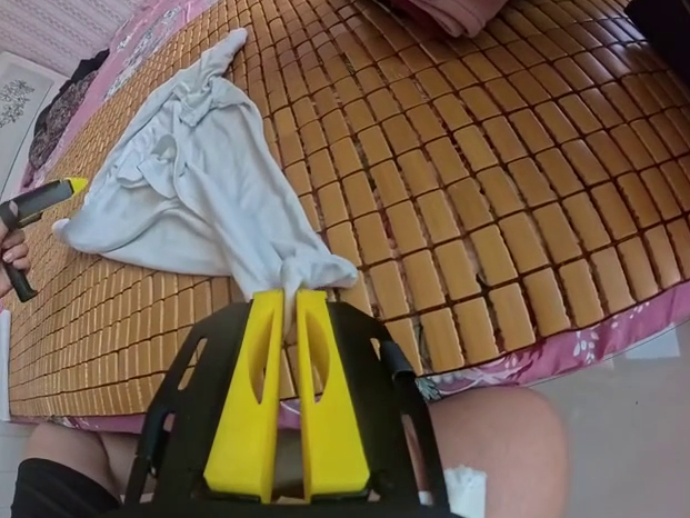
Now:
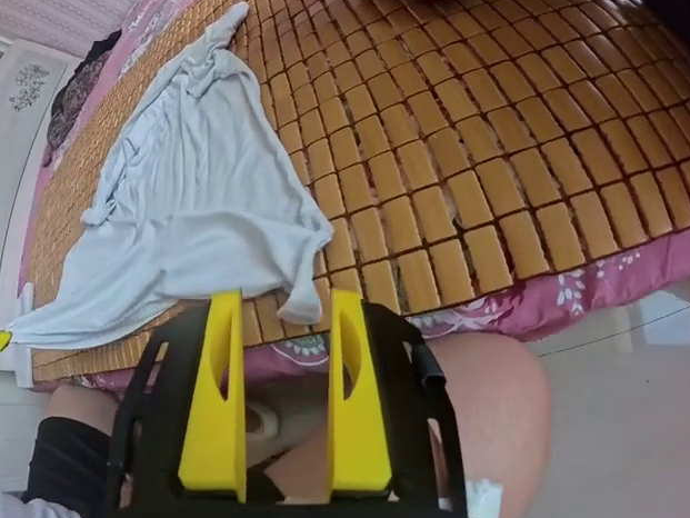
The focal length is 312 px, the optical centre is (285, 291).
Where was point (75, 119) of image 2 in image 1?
[58, 140]
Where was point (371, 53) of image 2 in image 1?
[384, 92]
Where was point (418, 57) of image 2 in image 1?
[434, 99]
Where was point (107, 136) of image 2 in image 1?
[91, 160]
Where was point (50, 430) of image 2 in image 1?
[31, 472]
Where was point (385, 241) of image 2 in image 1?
[405, 297]
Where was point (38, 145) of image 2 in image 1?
[19, 164]
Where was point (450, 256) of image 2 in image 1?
[475, 313]
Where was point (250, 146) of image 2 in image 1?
[254, 184]
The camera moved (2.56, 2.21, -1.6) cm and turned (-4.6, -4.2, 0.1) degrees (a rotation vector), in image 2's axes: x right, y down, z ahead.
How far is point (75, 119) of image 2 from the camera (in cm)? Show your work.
In image 1: (58, 140)
Lens distortion: too large to triangulate
Depth ≈ 104.3 cm
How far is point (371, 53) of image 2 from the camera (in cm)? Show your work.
In image 1: (384, 92)
Lens distortion: too large to triangulate
Depth ≈ 23.2 cm
